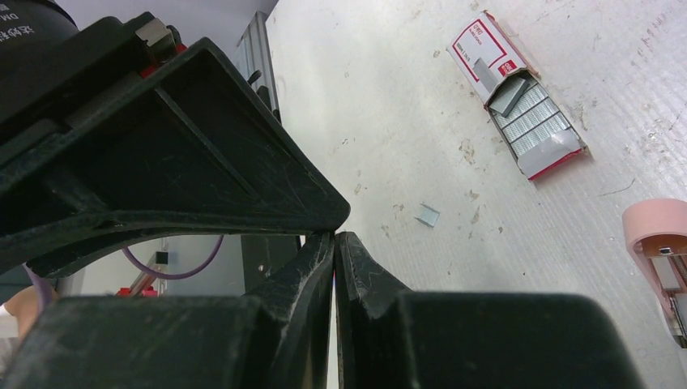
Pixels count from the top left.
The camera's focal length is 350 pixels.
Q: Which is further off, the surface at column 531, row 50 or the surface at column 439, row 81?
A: The surface at column 439, row 81.
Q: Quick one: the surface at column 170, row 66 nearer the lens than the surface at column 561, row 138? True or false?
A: True.
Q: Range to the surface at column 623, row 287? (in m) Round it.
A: 0.18 meters.
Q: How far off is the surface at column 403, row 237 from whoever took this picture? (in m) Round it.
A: 0.30 meters.
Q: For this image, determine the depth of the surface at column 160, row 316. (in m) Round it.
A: 0.03 meters.
